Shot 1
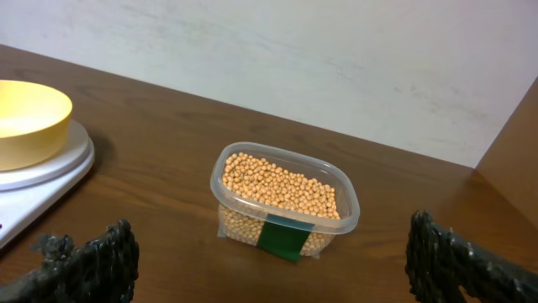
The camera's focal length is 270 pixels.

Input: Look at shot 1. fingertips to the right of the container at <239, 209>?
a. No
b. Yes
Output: b
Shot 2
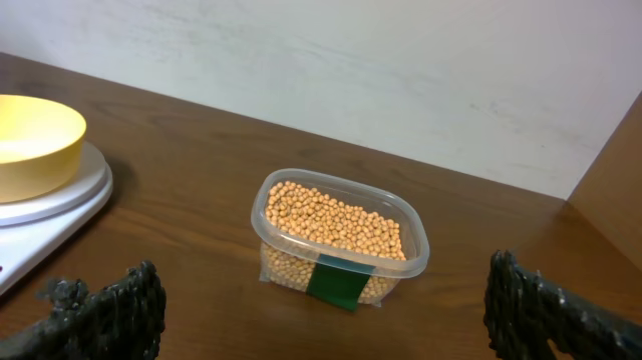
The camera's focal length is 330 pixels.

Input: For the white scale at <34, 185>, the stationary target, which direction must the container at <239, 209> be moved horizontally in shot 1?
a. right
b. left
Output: b
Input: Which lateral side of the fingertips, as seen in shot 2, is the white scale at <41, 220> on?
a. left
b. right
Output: a
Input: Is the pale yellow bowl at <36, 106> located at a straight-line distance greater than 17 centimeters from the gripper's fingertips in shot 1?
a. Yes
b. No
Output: a
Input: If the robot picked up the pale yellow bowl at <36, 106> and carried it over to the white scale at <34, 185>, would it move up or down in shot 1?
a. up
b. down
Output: b
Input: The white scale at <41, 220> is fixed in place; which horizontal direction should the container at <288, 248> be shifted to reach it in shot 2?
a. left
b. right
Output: a
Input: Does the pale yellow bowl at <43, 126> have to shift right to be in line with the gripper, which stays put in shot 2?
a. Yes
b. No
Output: a
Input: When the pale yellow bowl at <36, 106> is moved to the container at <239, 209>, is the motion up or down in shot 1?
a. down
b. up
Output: a
